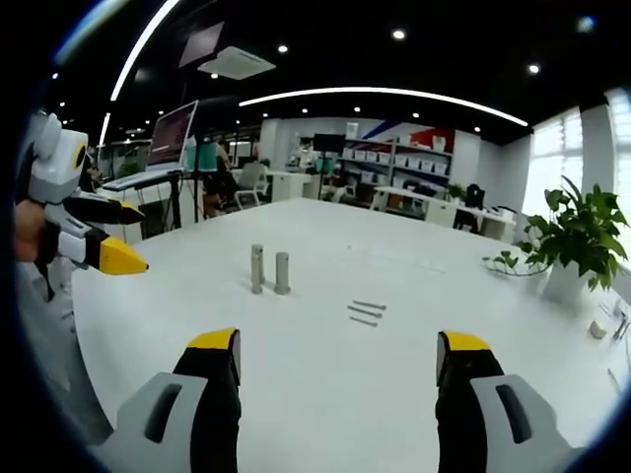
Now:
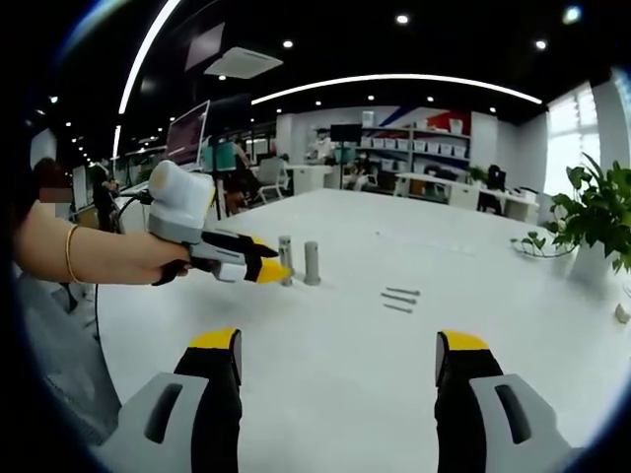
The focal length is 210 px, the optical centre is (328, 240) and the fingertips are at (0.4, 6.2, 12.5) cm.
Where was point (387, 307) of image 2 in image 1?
[353, 320]
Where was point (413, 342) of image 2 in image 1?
[377, 354]
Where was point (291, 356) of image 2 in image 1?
[259, 361]
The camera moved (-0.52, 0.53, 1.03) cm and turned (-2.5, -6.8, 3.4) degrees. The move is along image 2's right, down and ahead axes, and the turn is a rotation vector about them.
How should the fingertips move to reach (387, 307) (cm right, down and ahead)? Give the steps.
In image 1: (353, 320)
Lens distortion: small
With the camera's turn undone = (353, 320) rotated by (2.5, 6.8, -3.4) degrees = (383, 309)
Parallax in x = 383 - 387 = -4 px, too small to triangulate
Depth ≈ 26.0 cm
Right of the camera ≈ 7.7 cm
Down from the camera ≈ 8.9 cm
From the fingertips = (right, down, depth) - fingertips = (7.7, 8.9, 26.0) - (0.4, 6.2, 12.5) = (7.3, 2.7, 13.5) cm
Is that point where the fingertips would close? no
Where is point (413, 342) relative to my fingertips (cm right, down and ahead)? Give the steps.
In image 1: (377, 354)
Lens distortion: too large to triangulate
Depth ≈ 20.1 cm
Right of the camera ≈ 9.5 cm
Down from the camera ≈ 11.4 cm
From the fingertips = (right, down, depth) - fingertips = (9.5, 11.4, 20.1) - (0.4, 6.2, 12.5) = (9.1, 5.2, 7.6) cm
Is that point where the fingertips would close? no
